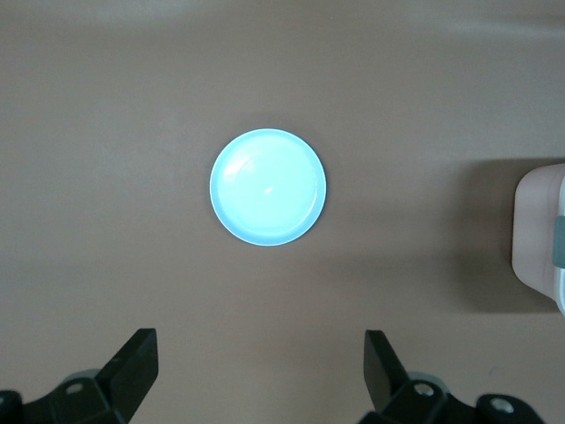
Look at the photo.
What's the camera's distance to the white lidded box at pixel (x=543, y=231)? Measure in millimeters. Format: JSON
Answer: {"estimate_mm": 484}
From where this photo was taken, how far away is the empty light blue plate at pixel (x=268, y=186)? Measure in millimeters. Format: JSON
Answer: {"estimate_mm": 571}
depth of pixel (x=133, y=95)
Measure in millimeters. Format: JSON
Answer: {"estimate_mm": 569}
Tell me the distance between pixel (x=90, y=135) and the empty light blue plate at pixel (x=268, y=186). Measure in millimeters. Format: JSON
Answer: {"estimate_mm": 304}
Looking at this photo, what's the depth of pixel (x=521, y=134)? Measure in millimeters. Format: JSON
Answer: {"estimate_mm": 568}
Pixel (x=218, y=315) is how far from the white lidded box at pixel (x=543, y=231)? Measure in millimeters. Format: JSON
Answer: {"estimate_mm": 507}
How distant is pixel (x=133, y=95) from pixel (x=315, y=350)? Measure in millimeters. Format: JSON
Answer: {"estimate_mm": 521}
